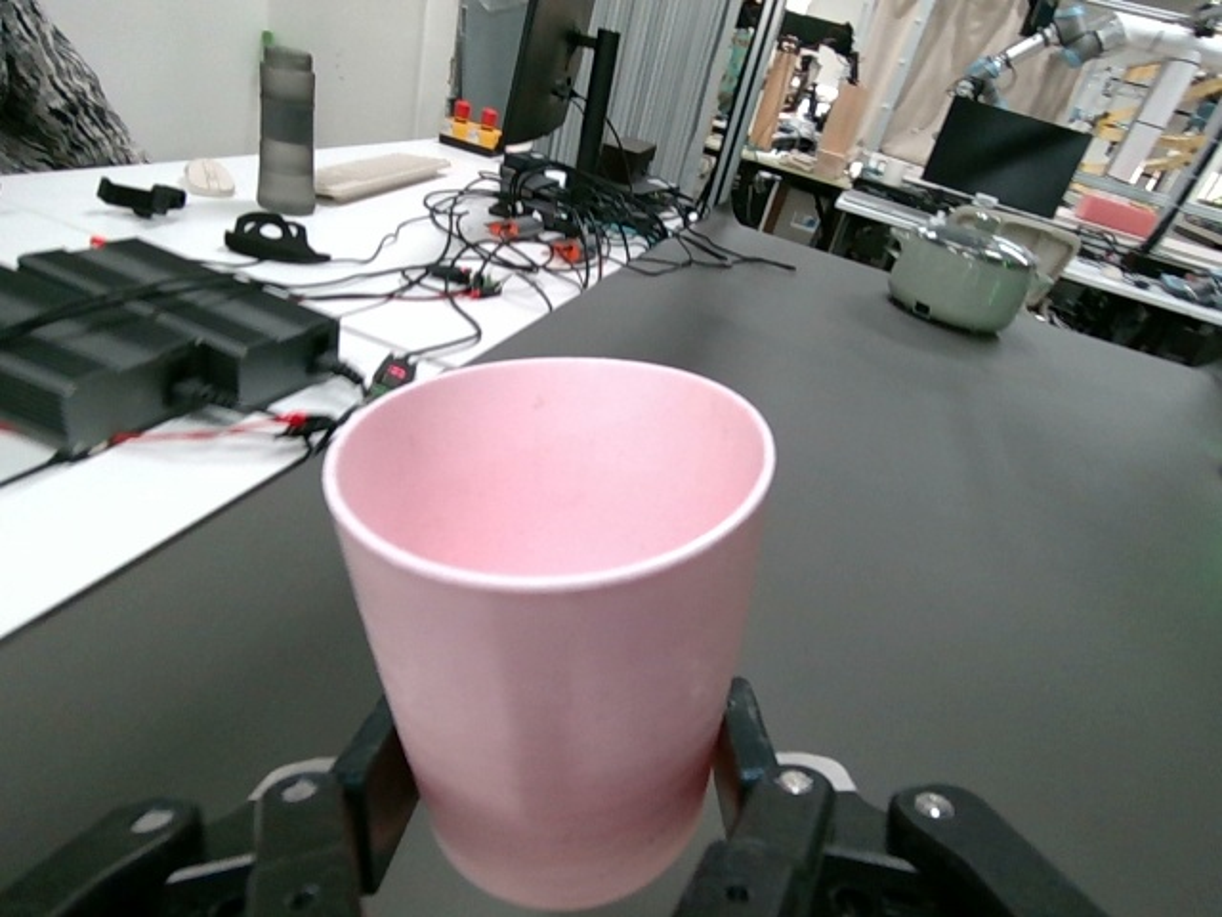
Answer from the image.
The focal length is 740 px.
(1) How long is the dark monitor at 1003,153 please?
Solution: ~0.52 m
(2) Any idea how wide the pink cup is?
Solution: ~0.06 m
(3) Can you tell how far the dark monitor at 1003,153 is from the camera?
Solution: ~2.75 m
